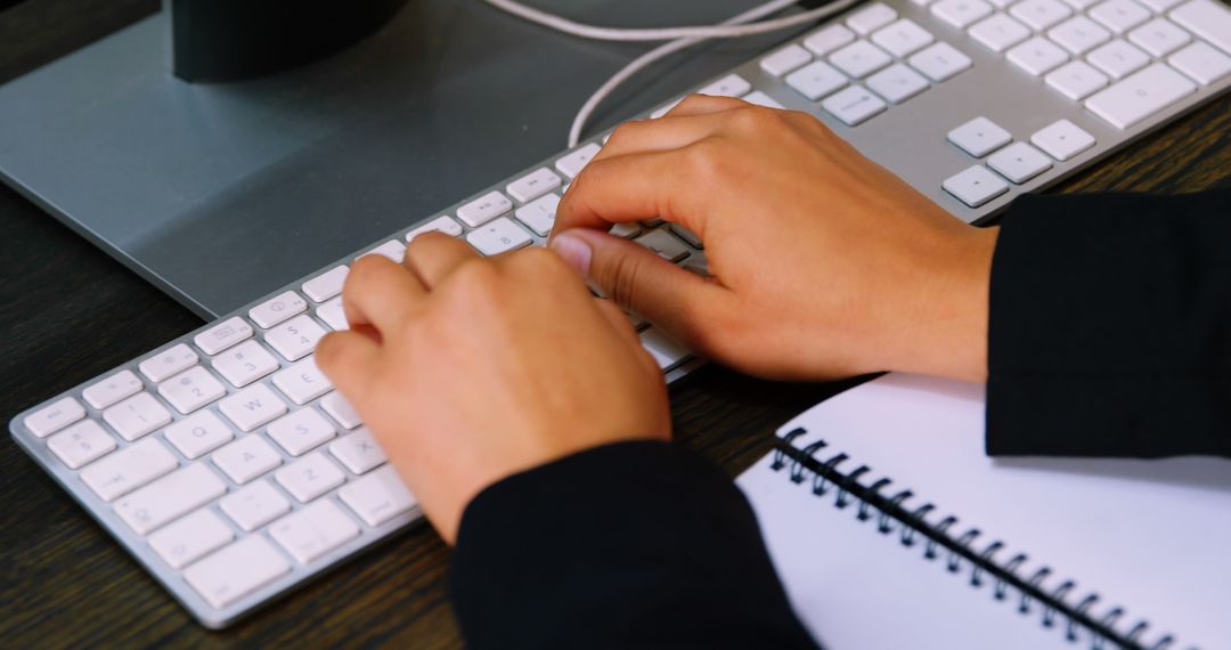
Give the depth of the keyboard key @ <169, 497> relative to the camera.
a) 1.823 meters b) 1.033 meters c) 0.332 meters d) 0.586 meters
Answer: d)
